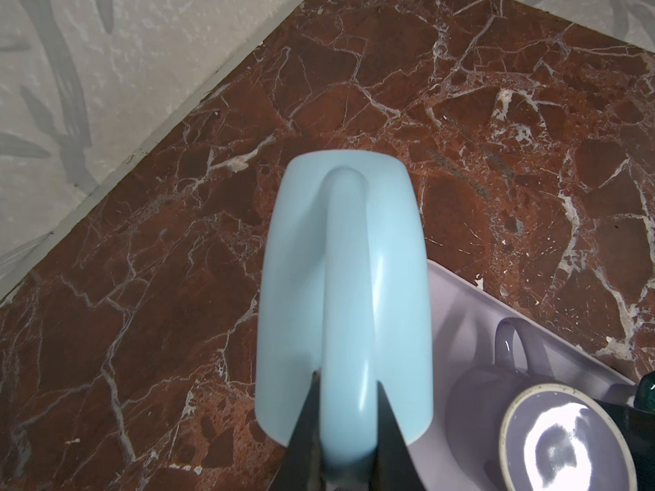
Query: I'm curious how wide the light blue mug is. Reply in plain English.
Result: Looks like 7.0 cm.
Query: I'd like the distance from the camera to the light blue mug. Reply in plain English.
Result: That's 7.4 cm.
